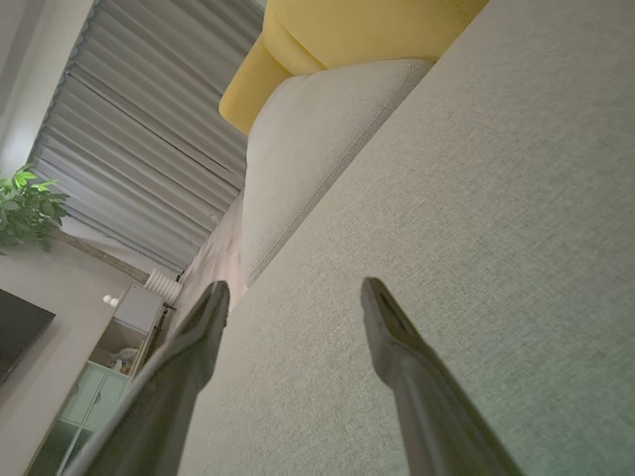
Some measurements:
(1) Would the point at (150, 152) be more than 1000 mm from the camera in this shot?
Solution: Yes.
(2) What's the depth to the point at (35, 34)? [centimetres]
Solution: 287.3 cm.
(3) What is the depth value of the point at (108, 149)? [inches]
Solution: 135.8 in.
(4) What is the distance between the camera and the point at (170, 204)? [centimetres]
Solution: 380.7 cm.
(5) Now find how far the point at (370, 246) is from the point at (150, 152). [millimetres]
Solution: 3910 mm.
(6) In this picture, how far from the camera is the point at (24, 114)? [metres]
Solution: 3.102 m.
